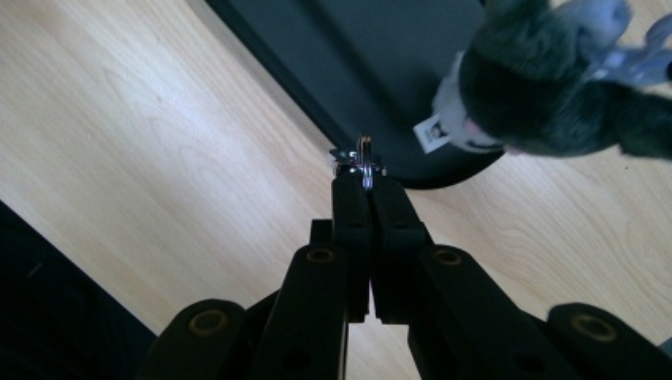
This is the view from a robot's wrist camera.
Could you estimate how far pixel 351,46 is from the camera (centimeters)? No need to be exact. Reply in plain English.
Pixel 351,46 sits about 25 cm away.
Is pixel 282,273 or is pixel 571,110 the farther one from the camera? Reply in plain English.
Looks like pixel 282,273.
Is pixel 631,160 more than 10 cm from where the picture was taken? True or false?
true
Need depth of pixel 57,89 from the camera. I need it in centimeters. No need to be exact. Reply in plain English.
Approximately 26 cm.
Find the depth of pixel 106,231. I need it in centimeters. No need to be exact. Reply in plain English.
Its depth is about 28 cm.
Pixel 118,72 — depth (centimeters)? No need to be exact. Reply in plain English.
25 cm from the camera.
